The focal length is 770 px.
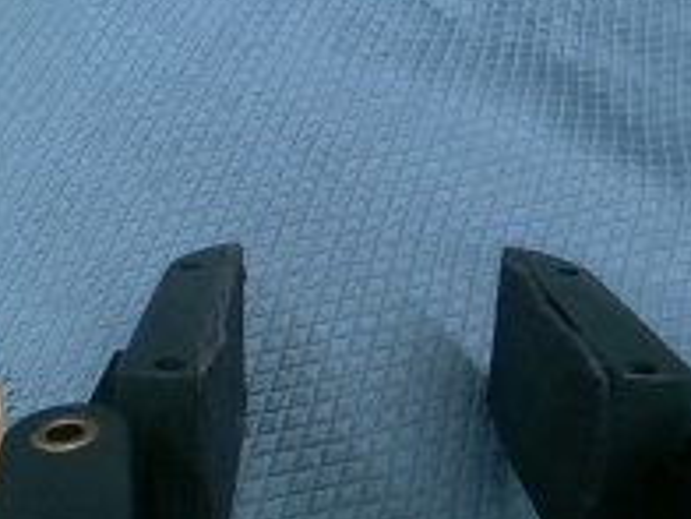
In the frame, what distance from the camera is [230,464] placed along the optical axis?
0.270 ft

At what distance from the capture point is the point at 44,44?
144 mm

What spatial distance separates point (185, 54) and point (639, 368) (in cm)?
10.5

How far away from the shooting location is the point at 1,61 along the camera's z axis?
5.55 inches

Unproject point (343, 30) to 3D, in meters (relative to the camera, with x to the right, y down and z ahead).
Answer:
(-0.001, -0.044, 0.150)

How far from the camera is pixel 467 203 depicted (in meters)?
0.13

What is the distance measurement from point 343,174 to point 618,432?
0.07 meters

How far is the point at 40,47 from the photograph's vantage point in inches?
5.65

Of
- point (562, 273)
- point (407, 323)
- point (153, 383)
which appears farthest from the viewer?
point (407, 323)

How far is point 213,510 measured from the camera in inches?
2.92

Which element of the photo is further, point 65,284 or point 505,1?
point 505,1

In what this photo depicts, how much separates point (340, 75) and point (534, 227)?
4.5 centimetres

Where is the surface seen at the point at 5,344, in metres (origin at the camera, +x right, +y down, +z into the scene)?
(-0.050, 0.013, 0.110)

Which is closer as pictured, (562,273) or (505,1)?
(562,273)

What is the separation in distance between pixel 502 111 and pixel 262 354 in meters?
0.06

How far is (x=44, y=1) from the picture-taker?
0.493 feet

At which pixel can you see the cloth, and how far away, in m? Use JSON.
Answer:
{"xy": [551, 93], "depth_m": 0.143}

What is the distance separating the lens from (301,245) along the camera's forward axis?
0.12m
